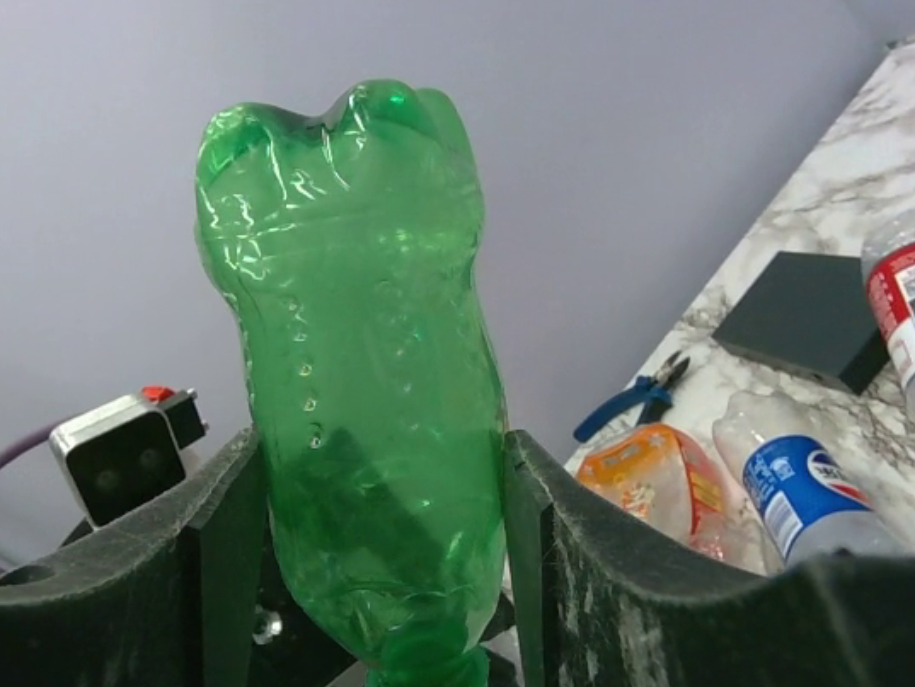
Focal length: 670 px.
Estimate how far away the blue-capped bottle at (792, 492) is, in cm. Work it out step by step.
Real span ≈ 5.2 cm
Endpoints: (762, 514), (834, 462)
Span in pixels = sqrt((834 - 762)^2 + (514 - 462)^2) = 89 px
Depth = focal length * real span / span in pixels = 670 * 5.2 / 89 = 39.1 cm
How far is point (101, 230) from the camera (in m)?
0.661
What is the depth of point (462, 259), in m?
0.141
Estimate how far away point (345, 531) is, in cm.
14.1
